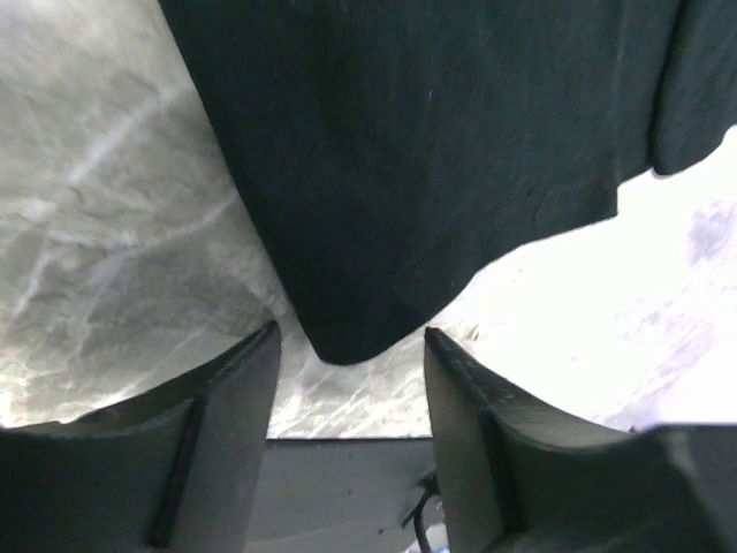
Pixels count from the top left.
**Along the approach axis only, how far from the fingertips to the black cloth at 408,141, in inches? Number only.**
1.1

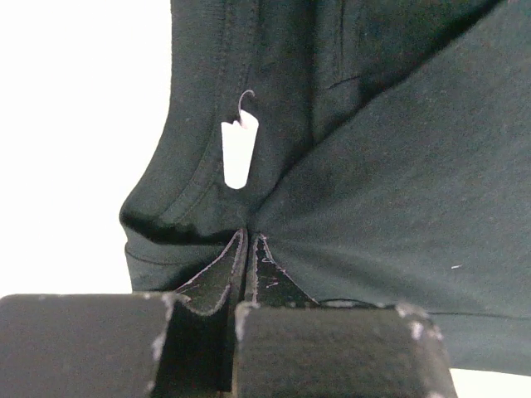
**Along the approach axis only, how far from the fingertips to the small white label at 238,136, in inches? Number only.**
0.6

